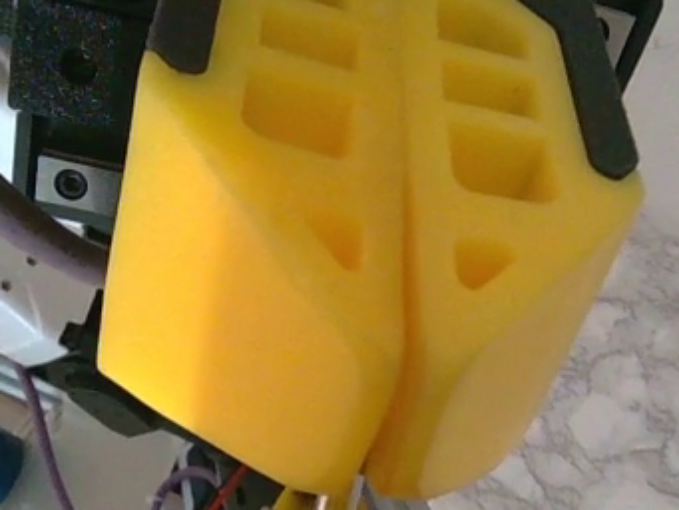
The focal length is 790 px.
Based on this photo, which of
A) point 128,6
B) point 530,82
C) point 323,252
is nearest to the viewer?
point 323,252

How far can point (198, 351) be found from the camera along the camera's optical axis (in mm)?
69

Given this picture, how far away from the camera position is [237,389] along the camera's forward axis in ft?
0.22

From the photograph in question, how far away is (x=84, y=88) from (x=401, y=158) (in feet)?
0.24

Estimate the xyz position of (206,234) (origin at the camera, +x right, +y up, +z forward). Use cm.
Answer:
(-1.1, 0.2, 6.6)

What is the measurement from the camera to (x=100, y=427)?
0.68 meters

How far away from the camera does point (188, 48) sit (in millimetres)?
74

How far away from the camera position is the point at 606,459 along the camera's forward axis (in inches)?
11.69

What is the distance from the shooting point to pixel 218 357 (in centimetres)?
6.8

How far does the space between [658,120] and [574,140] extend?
315 millimetres

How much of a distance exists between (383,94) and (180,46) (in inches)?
0.78

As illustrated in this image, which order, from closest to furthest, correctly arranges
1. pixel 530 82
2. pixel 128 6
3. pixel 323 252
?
1. pixel 323 252
2. pixel 530 82
3. pixel 128 6

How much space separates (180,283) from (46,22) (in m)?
0.07

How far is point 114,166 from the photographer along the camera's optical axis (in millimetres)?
140

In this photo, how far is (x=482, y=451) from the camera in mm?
74

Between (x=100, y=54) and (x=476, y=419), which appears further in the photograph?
(x=100, y=54)

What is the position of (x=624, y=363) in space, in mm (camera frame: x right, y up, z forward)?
(111, -43, 314)

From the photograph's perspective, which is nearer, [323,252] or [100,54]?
[323,252]

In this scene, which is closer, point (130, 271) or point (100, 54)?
point (130, 271)

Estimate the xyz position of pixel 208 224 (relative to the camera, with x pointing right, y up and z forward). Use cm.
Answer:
(-1.1, 0.3, 6.6)

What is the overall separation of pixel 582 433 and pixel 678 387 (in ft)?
0.13

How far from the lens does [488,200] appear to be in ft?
0.23
